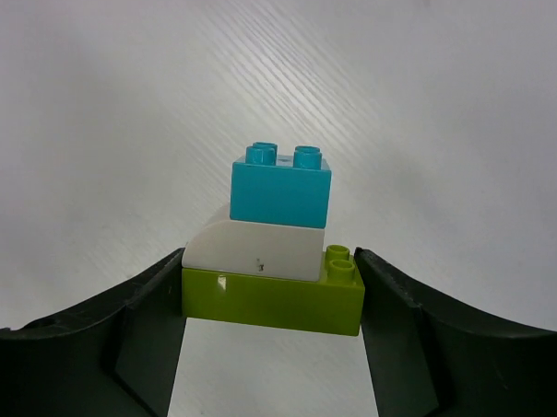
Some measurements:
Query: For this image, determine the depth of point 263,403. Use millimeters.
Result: 222mm
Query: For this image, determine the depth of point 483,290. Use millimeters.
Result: 216mm
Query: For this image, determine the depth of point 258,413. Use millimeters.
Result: 222mm
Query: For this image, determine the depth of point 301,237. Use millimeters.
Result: 115mm
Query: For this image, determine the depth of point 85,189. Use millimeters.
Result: 229mm
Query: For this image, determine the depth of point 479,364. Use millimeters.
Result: 56mm
